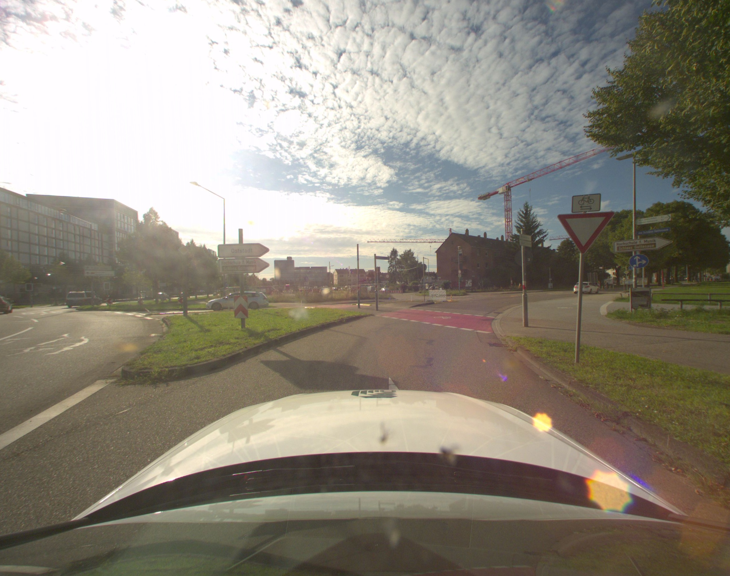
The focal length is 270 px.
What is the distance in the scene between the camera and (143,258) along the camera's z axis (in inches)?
1531

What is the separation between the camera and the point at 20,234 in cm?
7421

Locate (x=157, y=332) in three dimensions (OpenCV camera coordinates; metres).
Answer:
(-8.04, 1.73, 10.35)

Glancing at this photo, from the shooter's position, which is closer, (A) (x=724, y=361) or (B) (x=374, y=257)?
(A) (x=724, y=361)

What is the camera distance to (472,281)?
5808 cm

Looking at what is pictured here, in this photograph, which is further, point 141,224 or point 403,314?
point 141,224

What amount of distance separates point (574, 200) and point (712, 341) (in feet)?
17.7

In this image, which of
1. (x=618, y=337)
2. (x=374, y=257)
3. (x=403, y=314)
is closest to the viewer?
(x=618, y=337)

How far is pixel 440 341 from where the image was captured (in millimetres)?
7538

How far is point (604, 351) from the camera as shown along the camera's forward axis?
5673 mm

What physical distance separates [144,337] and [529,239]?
14106 mm

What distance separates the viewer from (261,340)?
718 centimetres

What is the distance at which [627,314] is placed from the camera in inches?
426

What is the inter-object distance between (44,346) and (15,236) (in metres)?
108

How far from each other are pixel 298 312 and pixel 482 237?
208 feet

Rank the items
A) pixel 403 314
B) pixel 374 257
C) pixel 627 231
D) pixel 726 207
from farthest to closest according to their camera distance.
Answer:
pixel 627 231
pixel 374 257
pixel 403 314
pixel 726 207

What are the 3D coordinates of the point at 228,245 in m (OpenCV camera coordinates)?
(-4.80, -1.36, 9.24)

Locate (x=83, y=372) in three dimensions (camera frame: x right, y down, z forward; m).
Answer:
(-5.48, 1.62, 5.22)

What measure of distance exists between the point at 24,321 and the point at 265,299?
12.7 m

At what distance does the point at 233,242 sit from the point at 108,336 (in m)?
5.49

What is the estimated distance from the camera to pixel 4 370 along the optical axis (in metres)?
5.31

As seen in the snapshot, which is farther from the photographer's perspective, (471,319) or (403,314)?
(403,314)

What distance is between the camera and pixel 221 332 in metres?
8.61
